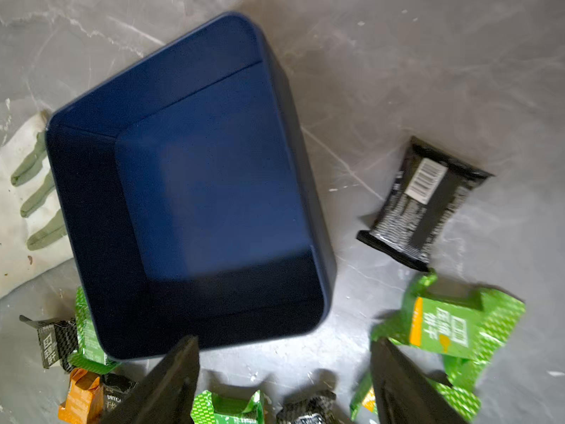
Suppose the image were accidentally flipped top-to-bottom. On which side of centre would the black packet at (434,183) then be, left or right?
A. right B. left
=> A
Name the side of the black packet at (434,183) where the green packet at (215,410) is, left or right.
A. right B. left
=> B
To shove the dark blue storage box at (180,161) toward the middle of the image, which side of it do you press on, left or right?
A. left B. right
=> A
